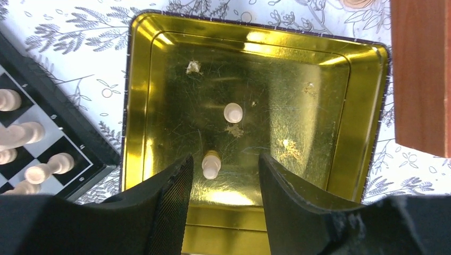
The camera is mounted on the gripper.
Would the gripper still be short of the shiny gold rectangular tin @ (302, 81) after advancing 14 cm in the direction it points?
Options: Yes | No
No
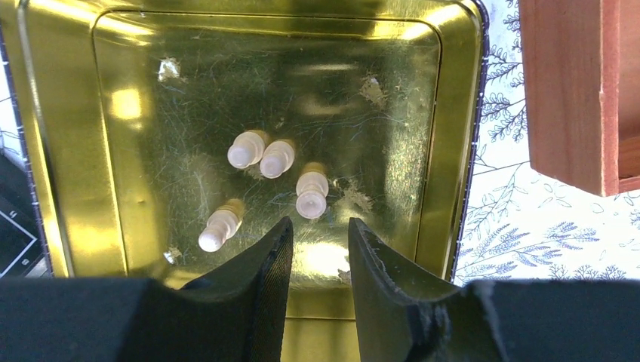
Would the gripper still be short of the gold tin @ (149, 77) after advancing 5 cm in the direction it points?
Options: No | Yes
Yes
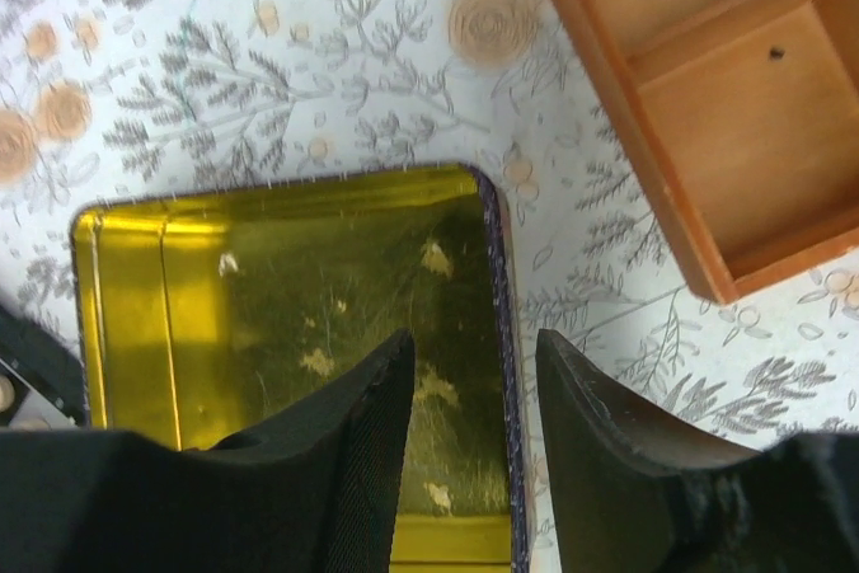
Would the gripper still be short of the shiny gold rectangular tin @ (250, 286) after advancing 10 cm in the direction it points?
Options: Yes | No
No
